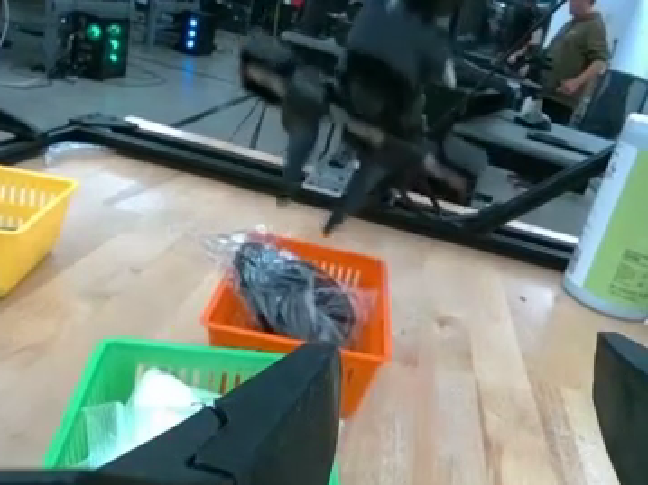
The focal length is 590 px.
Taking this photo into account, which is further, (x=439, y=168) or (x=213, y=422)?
(x=439, y=168)

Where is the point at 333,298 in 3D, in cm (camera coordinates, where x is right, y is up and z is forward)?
(0.8, -4.0, 41.8)

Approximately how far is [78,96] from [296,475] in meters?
4.098

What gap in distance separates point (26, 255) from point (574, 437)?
409mm

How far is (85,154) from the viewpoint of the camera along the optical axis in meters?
0.727

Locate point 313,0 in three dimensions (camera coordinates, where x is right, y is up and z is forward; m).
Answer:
(-0.019, 0.515, 1.268)

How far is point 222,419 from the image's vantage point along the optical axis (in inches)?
2.89

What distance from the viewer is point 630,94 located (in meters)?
3.637

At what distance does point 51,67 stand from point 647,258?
416.4cm

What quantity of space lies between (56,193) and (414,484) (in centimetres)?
35.4

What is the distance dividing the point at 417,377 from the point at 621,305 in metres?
0.315

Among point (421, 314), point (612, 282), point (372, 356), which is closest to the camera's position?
point (372, 356)

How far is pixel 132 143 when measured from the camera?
2.489 ft

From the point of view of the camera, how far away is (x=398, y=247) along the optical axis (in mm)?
668

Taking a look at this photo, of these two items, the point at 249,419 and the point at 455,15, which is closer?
the point at 249,419

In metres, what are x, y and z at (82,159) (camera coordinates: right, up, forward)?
(-0.271, 0.094, 0.713)

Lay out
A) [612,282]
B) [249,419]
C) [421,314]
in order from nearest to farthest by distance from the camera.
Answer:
[249,419] < [421,314] < [612,282]

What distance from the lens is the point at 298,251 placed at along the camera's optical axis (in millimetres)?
473

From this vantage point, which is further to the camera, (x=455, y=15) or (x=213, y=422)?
(x=455, y=15)

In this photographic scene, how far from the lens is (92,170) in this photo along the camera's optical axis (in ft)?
2.268

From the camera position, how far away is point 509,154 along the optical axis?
1133 mm

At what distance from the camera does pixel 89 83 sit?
415.0 cm

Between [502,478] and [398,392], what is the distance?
96 mm
